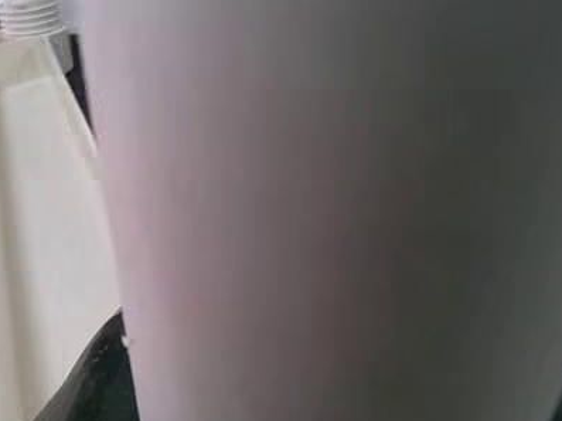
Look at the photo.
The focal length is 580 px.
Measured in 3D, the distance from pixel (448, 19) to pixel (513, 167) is 13 mm.
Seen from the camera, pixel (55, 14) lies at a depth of 419 mm.
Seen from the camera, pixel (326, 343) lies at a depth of 55 mm.
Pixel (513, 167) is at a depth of 49 mm.
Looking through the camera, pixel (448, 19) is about 45 mm away.
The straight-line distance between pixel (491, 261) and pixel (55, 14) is 438 mm.
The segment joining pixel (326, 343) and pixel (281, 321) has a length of 5 mm.
